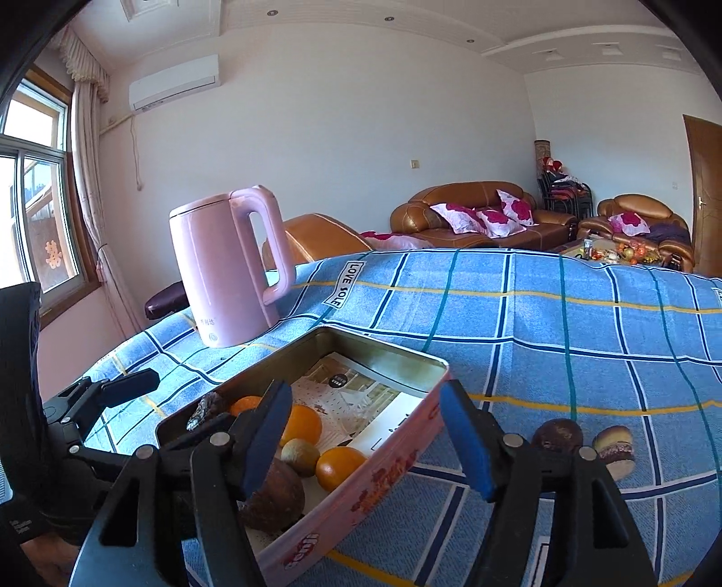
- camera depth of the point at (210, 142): 1.65 m
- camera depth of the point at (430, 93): 2.26 m
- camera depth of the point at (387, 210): 2.48 m
